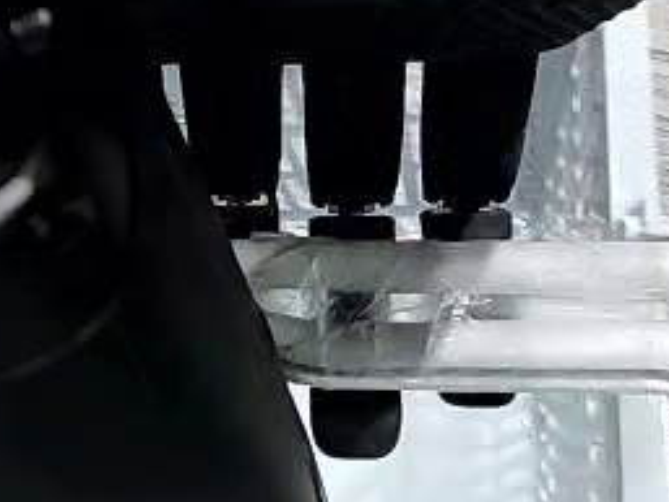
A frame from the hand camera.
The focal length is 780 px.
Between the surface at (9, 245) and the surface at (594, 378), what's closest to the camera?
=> The surface at (9, 245)
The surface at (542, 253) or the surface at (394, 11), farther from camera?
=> The surface at (542, 253)
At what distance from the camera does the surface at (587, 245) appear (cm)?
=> Roughly 9.8 cm
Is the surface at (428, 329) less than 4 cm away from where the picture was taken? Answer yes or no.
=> No
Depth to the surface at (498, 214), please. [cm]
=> Roughly 11.3 cm
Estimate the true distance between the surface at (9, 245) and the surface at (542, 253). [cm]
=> Roughly 6.7 cm
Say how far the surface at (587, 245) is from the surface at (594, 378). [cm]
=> Roughly 1.7 cm
